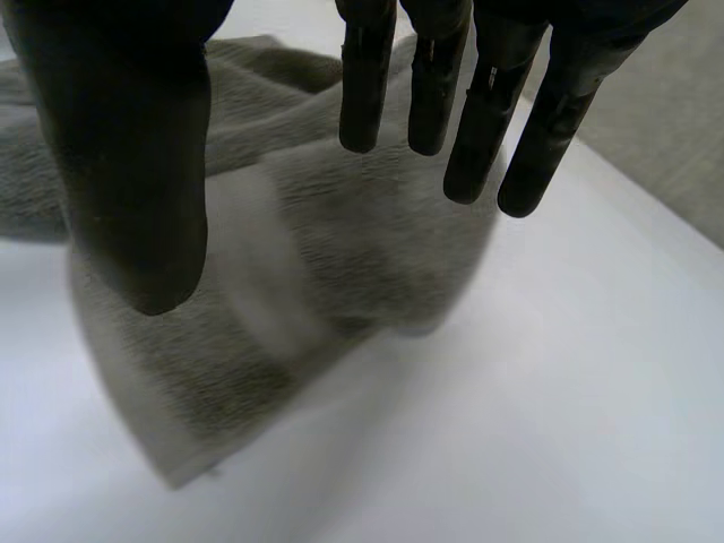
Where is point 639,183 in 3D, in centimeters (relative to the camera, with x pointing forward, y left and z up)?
(65.7, -41.9, 12.5)

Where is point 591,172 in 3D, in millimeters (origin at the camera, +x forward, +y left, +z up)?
(613, -323, 132)

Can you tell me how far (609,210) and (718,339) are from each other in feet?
0.61

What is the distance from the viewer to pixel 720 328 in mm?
422

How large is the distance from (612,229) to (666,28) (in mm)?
335

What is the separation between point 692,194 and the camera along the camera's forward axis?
611 millimetres

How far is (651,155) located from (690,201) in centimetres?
8.5

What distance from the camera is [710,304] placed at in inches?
17.78

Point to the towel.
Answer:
[341,250]

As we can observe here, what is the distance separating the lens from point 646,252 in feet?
1.59

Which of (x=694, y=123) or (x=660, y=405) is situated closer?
(x=660, y=405)

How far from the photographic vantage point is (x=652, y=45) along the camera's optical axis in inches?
24.41

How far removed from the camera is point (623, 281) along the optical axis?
41.4cm

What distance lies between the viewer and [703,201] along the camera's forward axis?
0.60 metres

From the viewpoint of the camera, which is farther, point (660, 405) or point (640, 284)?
point (640, 284)

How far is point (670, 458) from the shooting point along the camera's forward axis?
0.900 feet

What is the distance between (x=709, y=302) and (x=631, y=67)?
381mm
